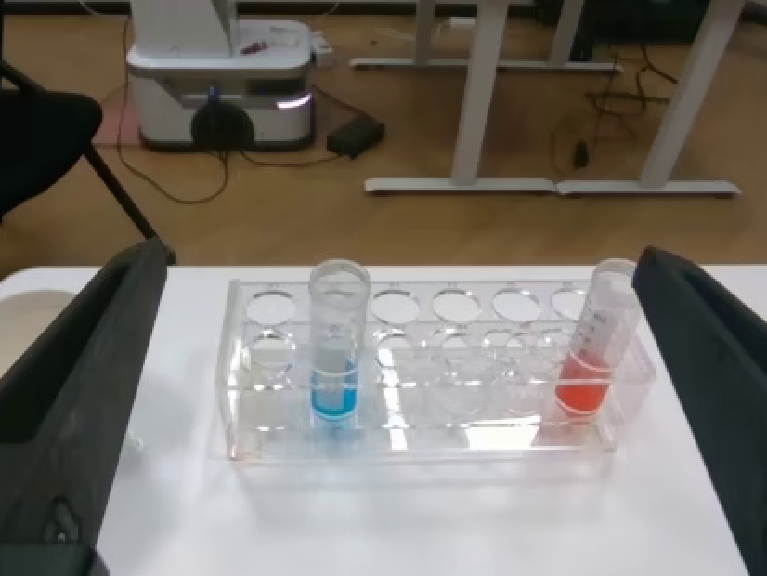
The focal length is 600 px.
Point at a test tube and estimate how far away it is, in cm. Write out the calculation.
Location: (611, 313)
Edges: (574, 330), (627, 348)
Apparent size = sqrt((627 - 574)**2 + (348 - 330)**2) = 56 px
Real size ~ 2.9 cm
Distance from the camera = focal length * real size / apparent size = 600 * 2.9 / 56 = 31.1 cm
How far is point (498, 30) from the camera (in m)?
1.523
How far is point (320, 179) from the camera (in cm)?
188.6
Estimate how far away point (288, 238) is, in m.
1.662
